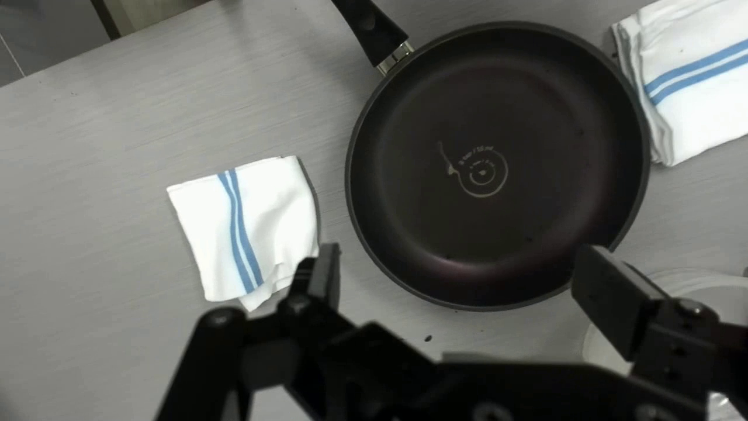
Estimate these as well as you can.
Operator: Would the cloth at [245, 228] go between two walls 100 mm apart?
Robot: nope
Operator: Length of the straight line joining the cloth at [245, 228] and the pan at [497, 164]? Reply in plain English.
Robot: Around 288 mm, point to point.
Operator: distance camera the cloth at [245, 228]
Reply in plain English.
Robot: Looks like 476 mm.
